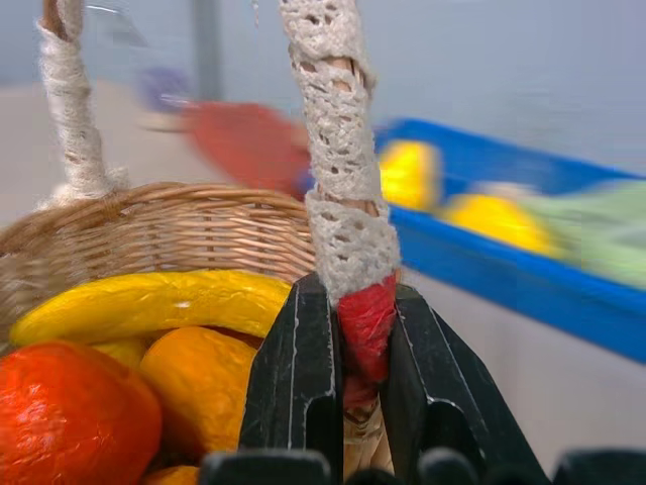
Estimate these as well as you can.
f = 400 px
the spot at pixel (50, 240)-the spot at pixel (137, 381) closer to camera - the spot at pixel (137, 381)
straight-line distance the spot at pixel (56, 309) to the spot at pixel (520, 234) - 31.1 cm
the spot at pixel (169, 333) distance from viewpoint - 19.5 cm
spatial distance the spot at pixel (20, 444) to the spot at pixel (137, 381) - 4.1 cm
